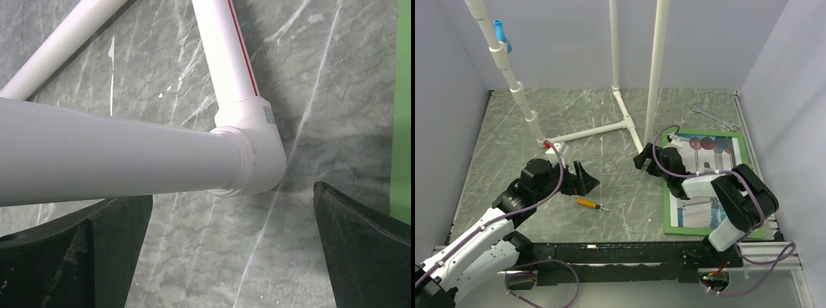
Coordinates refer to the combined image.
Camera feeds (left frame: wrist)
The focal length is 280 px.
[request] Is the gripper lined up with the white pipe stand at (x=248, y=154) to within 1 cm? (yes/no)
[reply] no
